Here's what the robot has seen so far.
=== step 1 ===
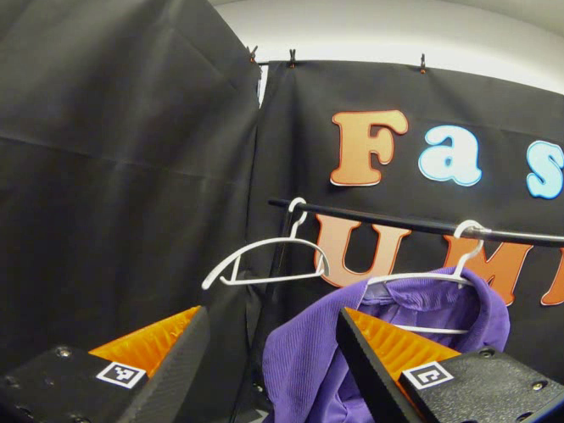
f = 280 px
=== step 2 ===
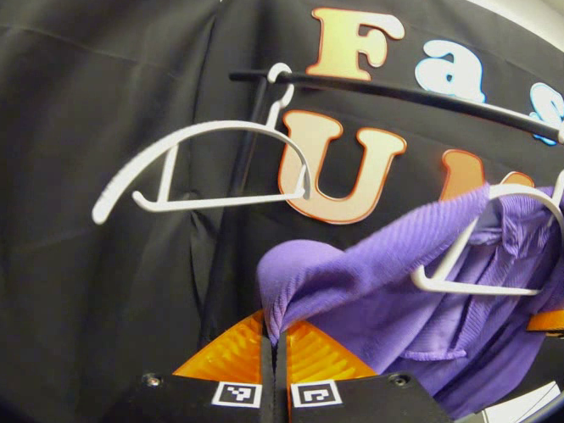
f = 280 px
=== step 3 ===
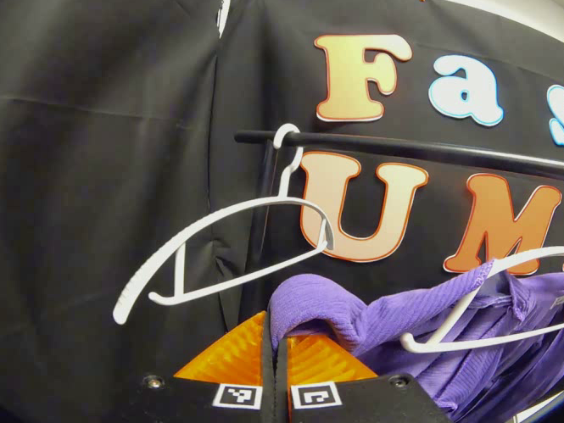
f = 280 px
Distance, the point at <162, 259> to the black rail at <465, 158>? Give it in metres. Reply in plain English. Between the point at <162, 259> and the black rail at <465, 158>, the distance is 0.257 m.
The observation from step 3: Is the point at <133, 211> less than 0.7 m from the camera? Yes.
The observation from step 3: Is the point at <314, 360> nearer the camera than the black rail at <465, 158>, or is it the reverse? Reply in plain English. Between the point at <314, 360> and the black rail at <465, 158>, the one that comes first in depth is the point at <314, 360>.
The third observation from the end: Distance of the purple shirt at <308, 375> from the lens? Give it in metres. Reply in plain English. The purple shirt at <308, 375> lies at roughly 0.310 m from the camera.
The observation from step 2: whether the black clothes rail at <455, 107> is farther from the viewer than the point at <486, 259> Yes.
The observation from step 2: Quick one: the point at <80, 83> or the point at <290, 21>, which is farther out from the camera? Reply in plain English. Seen from the camera, of the point at <290, 21> and the point at <80, 83> the further one is the point at <290, 21>.
